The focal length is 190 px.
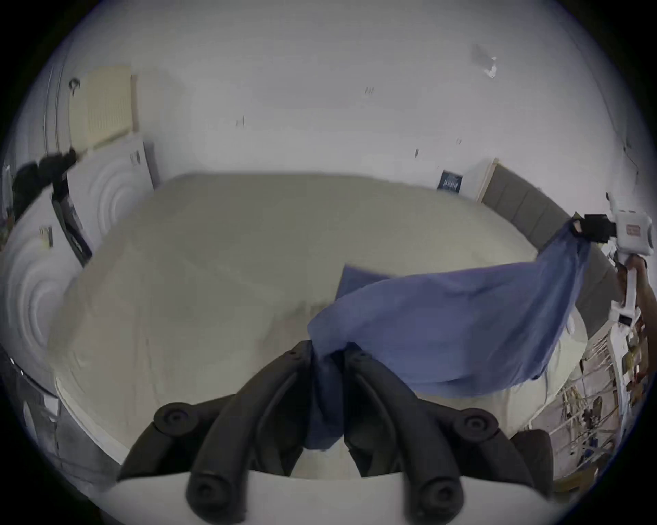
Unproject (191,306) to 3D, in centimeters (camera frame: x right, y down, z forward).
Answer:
(-26.5, 8.3, 30.9)

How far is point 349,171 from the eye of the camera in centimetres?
99.2

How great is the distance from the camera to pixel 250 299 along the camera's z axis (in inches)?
13.36

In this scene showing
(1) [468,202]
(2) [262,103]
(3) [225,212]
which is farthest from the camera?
(1) [468,202]

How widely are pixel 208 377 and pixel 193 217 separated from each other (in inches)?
19.84

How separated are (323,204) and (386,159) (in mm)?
587

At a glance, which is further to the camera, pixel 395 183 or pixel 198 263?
pixel 395 183

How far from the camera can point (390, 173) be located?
3.297 ft

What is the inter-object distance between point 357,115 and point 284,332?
1003mm

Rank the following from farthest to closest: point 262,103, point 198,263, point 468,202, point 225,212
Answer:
point 468,202 → point 262,103 → point 225,212 → point 198,263

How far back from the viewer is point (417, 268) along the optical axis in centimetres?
45.5

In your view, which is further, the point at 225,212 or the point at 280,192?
the point at 280,192

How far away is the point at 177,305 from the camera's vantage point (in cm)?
30.4

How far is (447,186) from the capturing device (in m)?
1.062

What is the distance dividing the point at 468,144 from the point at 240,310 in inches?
56.07

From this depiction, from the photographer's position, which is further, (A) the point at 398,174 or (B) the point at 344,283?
(A) the point at 398,174

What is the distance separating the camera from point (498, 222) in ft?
2.603

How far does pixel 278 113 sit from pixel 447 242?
941 mm

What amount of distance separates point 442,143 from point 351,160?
22.53 inches

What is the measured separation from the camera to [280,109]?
2.412 ft

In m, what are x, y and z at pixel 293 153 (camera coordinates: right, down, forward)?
(-0.186, -0.573, 0.900)

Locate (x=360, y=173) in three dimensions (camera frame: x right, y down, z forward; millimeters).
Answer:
(175, -502, 1002)

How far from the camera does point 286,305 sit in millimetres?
342
